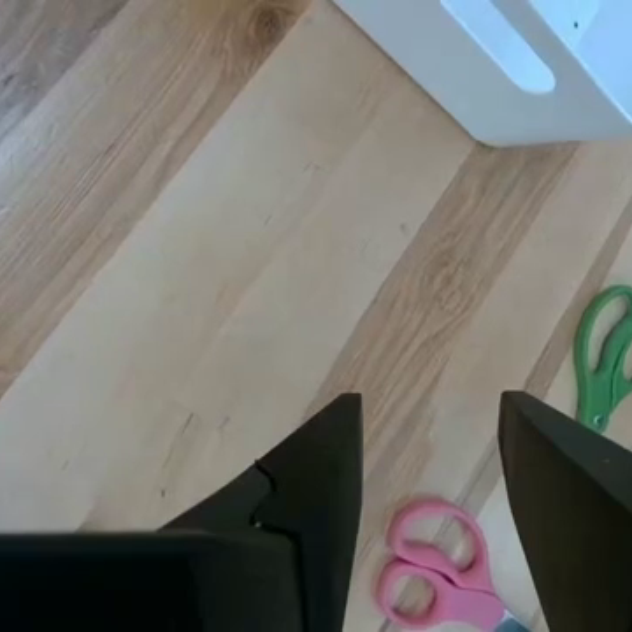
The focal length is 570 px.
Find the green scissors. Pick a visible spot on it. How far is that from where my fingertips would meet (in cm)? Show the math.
Where the fingertips would meet: at (440, 421), depth ~ 11.0 cm
Green scissors: at (604, 385), depth ~ 29.5 cm
Ahead = object depth - fingertip depth = 29.5 - 11.0 = 18.5 cm
Right of the fingertips ~ 10.2 cm
Down from the fingertips ~ 1.4 cm
Distance = sqrt(ahead**2 + right**2 + down**2) = sqrt(18.5**2 + 10.2**2 + 1.4**2) = 21.2 cm
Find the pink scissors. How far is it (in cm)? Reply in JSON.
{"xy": [464, 599], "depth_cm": 26.6}
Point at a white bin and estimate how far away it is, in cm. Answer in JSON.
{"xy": [550, 88], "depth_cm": 18.8}
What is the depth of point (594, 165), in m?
0.284
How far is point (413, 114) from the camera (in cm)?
23.6
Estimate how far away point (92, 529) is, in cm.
19.9
